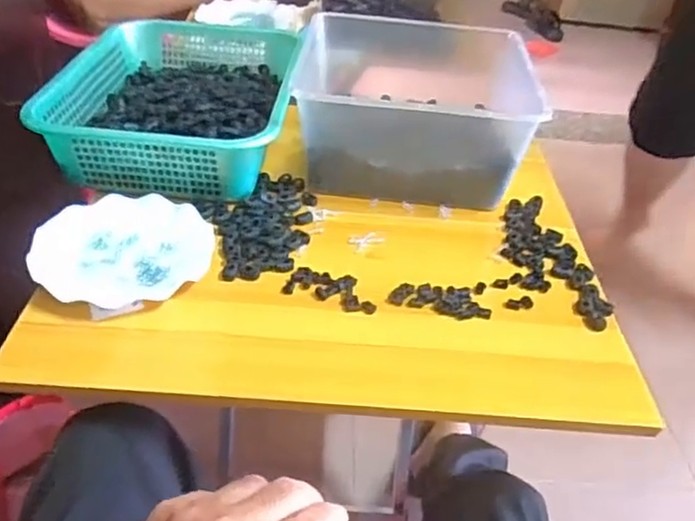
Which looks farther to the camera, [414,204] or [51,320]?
[414,204]

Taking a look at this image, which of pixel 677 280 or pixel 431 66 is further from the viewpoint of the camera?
pixel 677 280

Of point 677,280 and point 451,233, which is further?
point 677,280

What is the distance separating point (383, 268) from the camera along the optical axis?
69.6 cm

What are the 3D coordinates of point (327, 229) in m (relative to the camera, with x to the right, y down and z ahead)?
(-0.024, -0.036, 0.742)

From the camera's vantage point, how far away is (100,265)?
0.66 m

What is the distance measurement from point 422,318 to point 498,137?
9.73 inches

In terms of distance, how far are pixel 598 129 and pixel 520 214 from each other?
5.856ft

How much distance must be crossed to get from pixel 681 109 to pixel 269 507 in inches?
46.90

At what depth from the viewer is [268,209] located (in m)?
0.76

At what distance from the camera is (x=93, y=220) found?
700mm

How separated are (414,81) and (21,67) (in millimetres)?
615

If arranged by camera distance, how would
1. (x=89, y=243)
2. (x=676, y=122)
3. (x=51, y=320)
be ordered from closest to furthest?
(x=51, y=320)
(x=89, y=243)
(x=676, y=122)

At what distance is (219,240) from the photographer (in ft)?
2.32

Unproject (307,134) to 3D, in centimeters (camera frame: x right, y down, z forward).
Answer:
(-4.8, -15.1, 75.9)

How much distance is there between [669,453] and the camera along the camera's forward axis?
1120 mm

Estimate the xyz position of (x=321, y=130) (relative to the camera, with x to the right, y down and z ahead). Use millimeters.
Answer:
(-32, -159, 777)

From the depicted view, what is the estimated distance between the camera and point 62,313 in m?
0.60

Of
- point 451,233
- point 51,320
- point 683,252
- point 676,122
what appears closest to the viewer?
point 51,320

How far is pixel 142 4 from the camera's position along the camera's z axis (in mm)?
1236

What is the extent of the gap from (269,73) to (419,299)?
504mm

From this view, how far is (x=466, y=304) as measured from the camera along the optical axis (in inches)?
25.82

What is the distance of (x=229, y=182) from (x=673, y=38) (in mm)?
922
